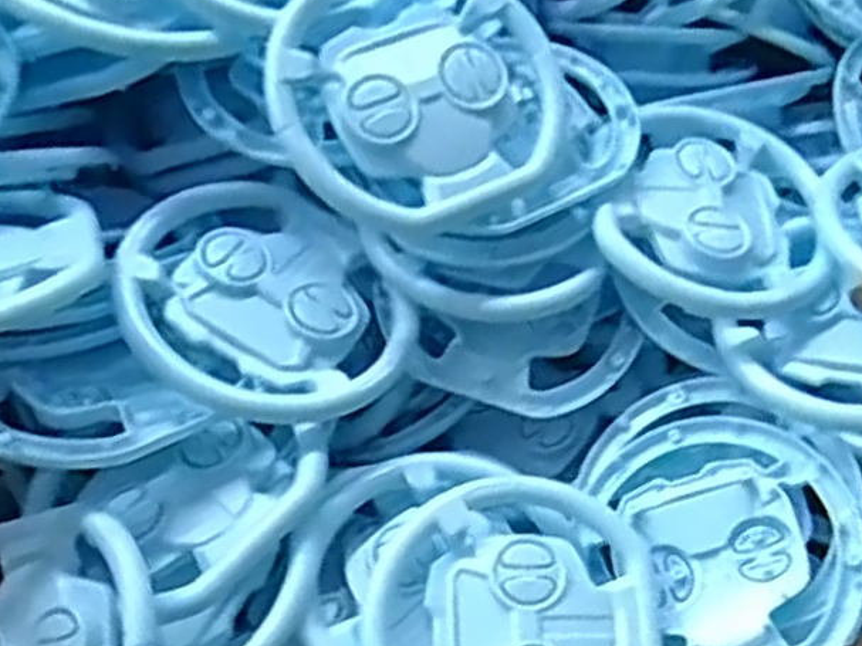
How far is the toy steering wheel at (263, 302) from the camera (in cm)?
37.0
